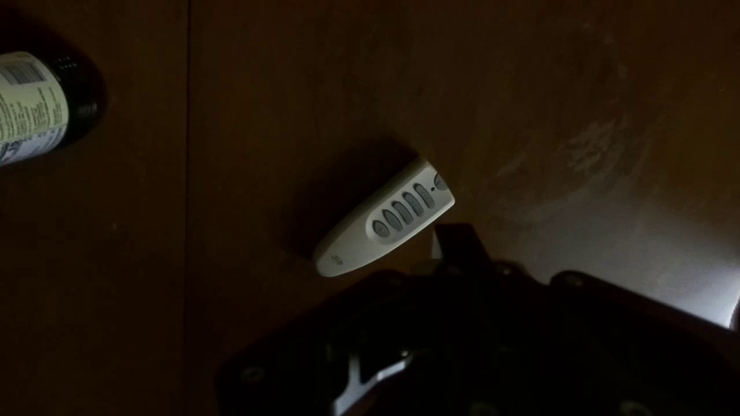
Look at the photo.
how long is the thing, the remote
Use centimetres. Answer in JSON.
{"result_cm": 13.8}
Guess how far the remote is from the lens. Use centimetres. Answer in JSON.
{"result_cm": 35.5}
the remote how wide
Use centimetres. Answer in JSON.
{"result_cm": 5.0}
